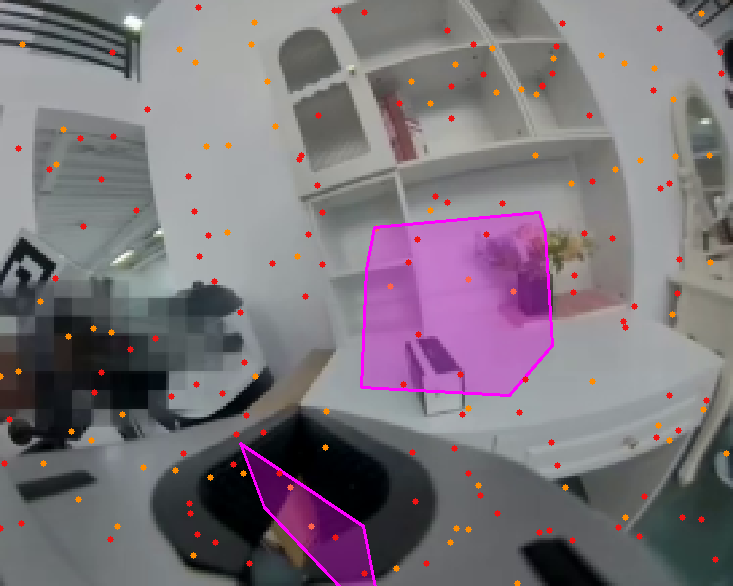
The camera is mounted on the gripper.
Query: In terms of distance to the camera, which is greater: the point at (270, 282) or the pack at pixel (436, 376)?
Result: point at (270, 282)
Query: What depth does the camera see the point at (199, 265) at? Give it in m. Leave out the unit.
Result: 1.109
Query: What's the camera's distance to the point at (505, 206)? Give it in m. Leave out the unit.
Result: 0.801
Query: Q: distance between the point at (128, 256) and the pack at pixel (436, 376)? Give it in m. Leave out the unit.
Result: 5.873
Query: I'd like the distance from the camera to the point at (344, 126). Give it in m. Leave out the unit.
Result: 0.594
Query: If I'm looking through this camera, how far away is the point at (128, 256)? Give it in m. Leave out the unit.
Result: 3.265
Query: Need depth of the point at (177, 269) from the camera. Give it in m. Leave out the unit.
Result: 1.163
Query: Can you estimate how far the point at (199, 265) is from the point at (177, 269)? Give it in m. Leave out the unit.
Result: 0.238
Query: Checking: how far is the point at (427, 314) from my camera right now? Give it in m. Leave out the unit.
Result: 0.706
